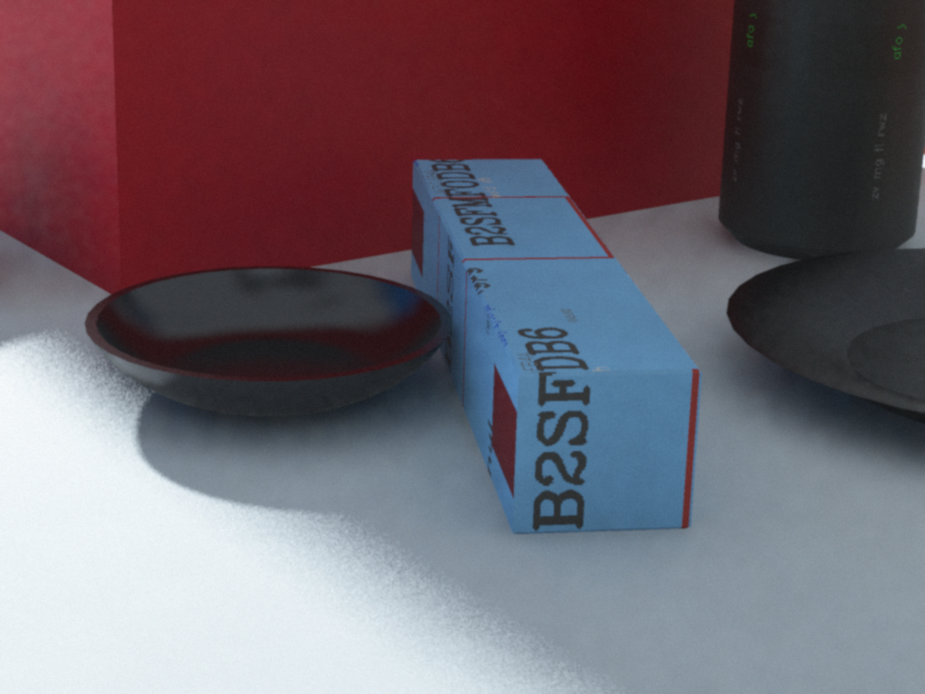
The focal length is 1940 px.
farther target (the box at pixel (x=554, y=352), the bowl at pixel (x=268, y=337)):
the bowl
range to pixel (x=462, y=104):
25.6 in
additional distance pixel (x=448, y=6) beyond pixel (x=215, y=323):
3.3 in
